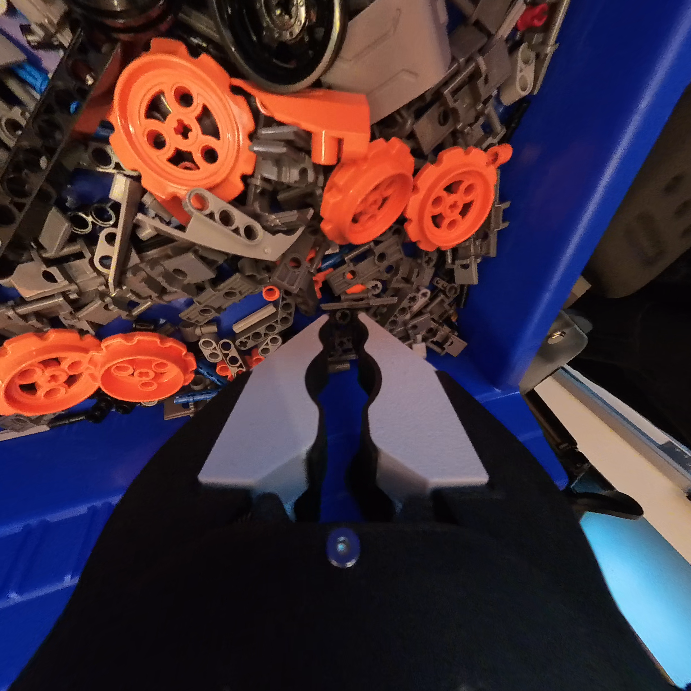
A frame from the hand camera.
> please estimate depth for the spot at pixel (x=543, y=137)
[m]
0.11 m.
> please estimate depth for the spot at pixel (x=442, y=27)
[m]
0.08 m.
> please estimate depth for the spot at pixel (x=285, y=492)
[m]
0.07 m.
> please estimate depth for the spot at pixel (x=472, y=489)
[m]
0.06 m.
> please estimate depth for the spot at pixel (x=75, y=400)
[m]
0.13 m.
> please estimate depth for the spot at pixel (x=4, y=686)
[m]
0.09 m.
